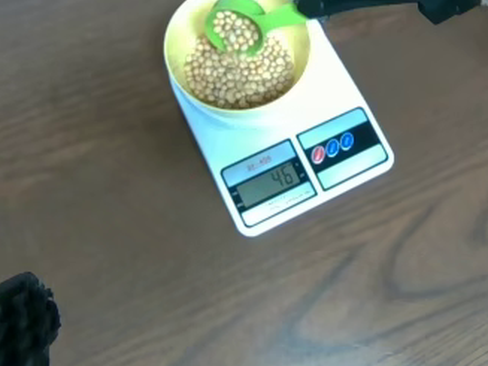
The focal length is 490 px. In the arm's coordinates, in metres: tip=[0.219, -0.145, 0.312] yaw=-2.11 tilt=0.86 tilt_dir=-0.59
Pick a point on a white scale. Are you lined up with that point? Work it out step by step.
White scale: pixel (287, 160)
Where the gripper would land, going straight down: (262, 333)
Offset right in the picture ≈ 0.018 m
Offset up in the picture ≈ 0.140 m
Picture right, in the arm's axes = (cos(yaw), sin(yaw)) = (cos(-2.11), sin(-2.11)) = (-0.513, -0.858)
Picture up, in the arm's axes = (-sin(yaw), cos(yaw)) = (0.858, -0.513)
Move = offset right * picture right + offset up * picture up = 0.018 * (-0.513, -0.858) + 0.140 * (0.858, -0.513) = (0.111, -0.087) m
New position = tip + move = (0.219, -0.145) + (0.111, -0.087) = (0.330, -0.232) m
Length of the move = sqrt(0.111^2 + (-0.087)^2) = 0.141 m
Lined up (within 0.02 m)? 0.141 >= 0.02, so no
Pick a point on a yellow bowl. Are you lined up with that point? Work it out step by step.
Yellow bowl: pixel (184, 30)
Where the gripper would land, going straight down: (262, 333)
Offset right in the picture ≈ -0.072 m
Offset up in the picture ≈ 0.235 m
Picture right, in the arm's axes = (cos(yaw), sin(yaw)) = (cos(-2.11), sin(-2.11)) = (-0.513, -0.858)
Picture up, in the arm's axes = (-sin(yaw), cos(yaw)) = (0.858, -0.513)
Move = offset right * picture right + offset up * picture up = -0.072 * (-0.513, -0.858) + 0.235 * (0.858, -0.513) = (0.239, -0.059) m
New position = tip + move = (0.219, -0.145) + (0.239, -0.059) = (0.458, -0.204) m
Length of the move = sqrt(0.239^2 + (-0.059)^2) = 0.246 m
Lined up (within 0.02 m)? 0.246 >= 0.02, so no
